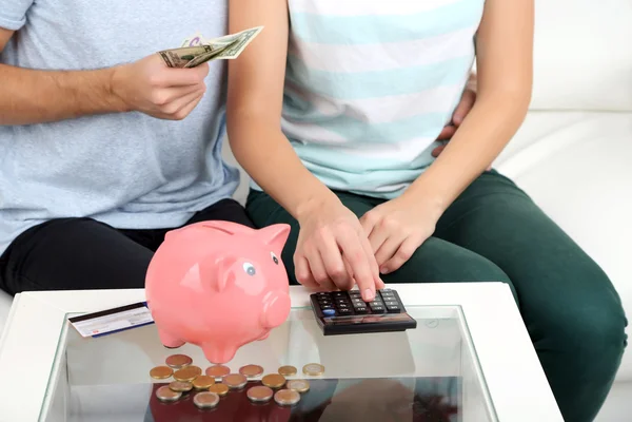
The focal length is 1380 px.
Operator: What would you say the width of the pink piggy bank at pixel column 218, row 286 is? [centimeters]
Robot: 14.1 cm.
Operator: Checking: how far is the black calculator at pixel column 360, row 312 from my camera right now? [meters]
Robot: 1.512 m.
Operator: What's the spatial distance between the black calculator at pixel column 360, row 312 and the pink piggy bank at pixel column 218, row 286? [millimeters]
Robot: 216 mm.
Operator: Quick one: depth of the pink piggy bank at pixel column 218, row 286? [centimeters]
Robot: 135.6 cm.
